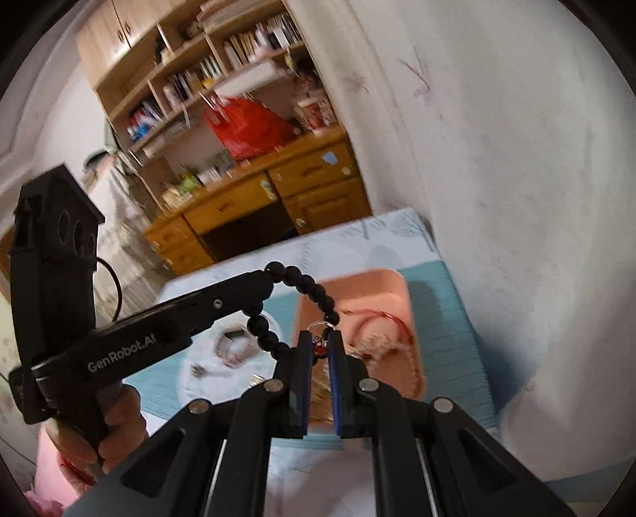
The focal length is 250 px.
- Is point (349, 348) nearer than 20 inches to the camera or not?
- Yep.
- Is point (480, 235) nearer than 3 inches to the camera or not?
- Nope.
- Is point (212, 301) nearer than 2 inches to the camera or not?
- Nope.
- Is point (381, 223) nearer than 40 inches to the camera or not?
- Yep.
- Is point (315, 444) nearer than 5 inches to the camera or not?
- Nope.
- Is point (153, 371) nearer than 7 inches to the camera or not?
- Nope.
